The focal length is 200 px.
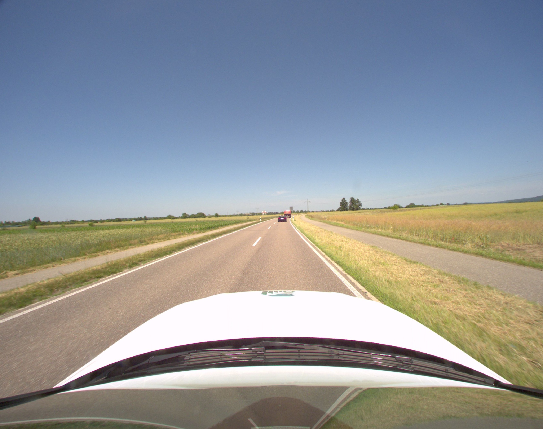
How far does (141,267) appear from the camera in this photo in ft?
20.3

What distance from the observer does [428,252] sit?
29.3 feet

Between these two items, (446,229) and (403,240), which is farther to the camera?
(403,240)

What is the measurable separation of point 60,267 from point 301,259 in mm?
10965

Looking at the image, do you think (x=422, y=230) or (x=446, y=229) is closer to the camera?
(x=446, y=229)

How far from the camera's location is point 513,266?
6.33 m

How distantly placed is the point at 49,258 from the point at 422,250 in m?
18.2

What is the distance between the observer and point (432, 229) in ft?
40.6

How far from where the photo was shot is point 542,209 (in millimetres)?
24055

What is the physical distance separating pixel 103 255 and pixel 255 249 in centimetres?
951

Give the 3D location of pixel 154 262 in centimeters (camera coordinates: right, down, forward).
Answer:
(-399, 162, 673)

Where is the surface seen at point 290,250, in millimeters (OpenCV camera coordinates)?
(644, 1547, 8671)

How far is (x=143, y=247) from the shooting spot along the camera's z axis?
1450cm

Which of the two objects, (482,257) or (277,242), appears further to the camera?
(277,242)

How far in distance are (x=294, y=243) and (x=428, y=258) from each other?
5.64 m

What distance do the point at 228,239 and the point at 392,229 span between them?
13.4 m

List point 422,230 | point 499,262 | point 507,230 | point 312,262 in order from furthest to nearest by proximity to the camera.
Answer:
point 422,230, point 507,230, point 499,262, point 312,262

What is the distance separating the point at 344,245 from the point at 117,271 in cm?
878

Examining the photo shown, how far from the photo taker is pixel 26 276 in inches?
308

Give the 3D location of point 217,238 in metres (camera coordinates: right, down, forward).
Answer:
(-3.72, 1.64, 13.17)

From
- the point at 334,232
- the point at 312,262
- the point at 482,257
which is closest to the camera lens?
the point at 312,262

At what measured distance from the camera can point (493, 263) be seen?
6.78 metres

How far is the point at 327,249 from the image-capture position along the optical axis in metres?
8.33
